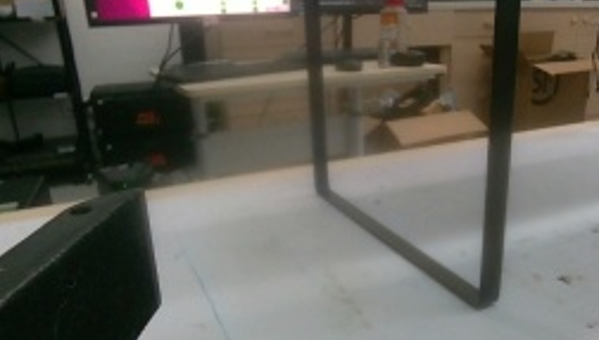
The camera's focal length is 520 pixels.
line length the surface at 279,10 to the black stand at 495,143 ... 5 feet
line length the surface at 217,150 to the surface at 590,319 ... 5 feet
nearer to lens (the black stand at 495,143 / the surface at 279,10) ... The black stand at 495,143
the surface at 179,77 depth ... 5 feet
camera depth of the surface at 101,55 ... 10 feet
the surface at 345,65 or the surface at 590,319 farther away ... The surface at 345,65
nearest to cam (the surface at 222,86|the surface at 217,150) ... The surface at 222,86
the surface at 179,77 to the surface at 345,65 straight line ... 4 feet
